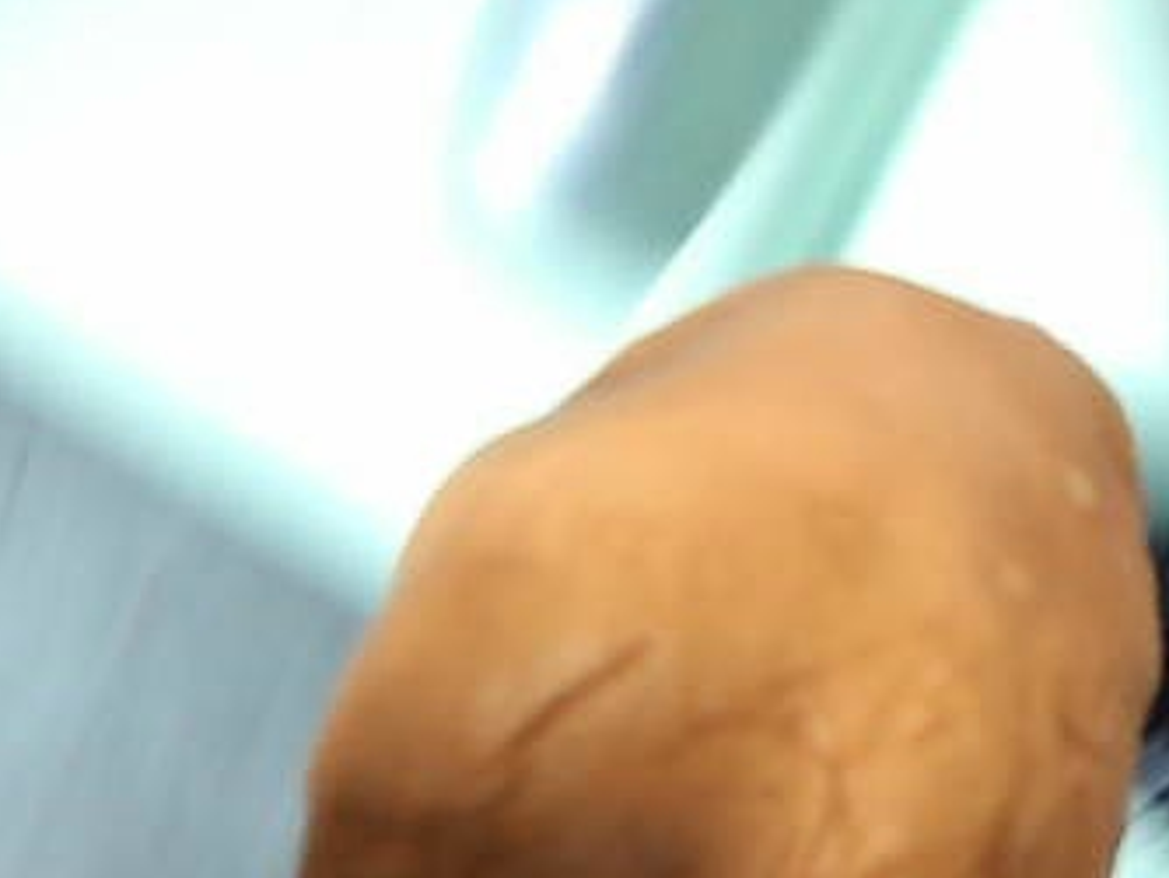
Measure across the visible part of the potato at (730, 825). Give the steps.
True size ≈ 4.6 cm
Opposite edges: (309, 825), (1121, 825)
Size in pixels = 1121 - 309 = 812 px
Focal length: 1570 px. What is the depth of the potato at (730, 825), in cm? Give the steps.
Distance from the camera = focal length × true size / size in pixels = 1570 × 4.6 / 812 = 8.9 cm
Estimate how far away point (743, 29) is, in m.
0.22
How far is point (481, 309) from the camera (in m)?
0.24
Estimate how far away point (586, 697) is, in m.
0.08
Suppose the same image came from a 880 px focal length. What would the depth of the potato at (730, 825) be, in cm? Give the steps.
Distance from the camera = focal length × true size / size in pixels = 880 × 4.6 / 812 = 5.0 cm
